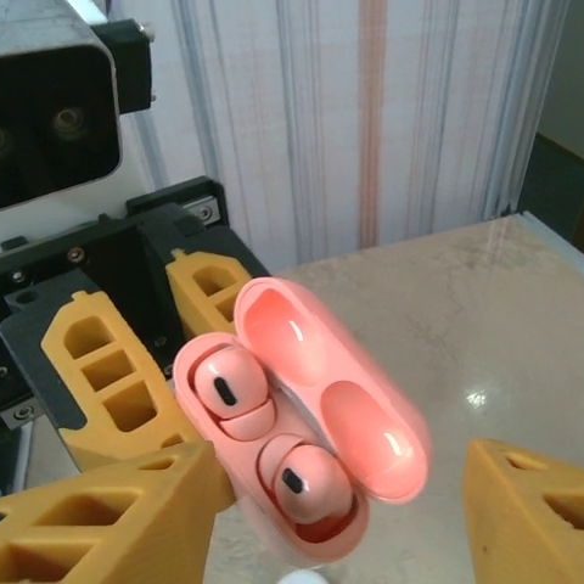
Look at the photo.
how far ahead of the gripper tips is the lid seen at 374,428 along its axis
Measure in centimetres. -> 1.1 centimetres
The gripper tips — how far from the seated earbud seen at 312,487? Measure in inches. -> 0.4 inches
